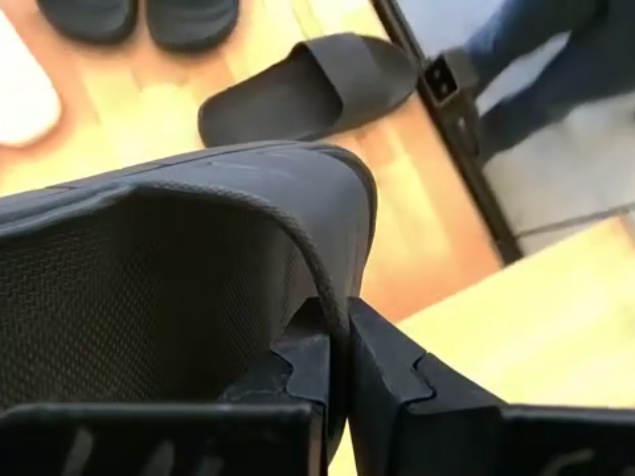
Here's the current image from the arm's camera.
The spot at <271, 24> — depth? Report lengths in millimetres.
Approximately 489 mm.
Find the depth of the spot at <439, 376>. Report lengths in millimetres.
Close to 66 mm.
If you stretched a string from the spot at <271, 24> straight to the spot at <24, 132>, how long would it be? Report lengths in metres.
Best guess: 0.29 m.
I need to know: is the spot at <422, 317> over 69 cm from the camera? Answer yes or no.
No.
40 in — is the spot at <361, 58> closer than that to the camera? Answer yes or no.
Yes.
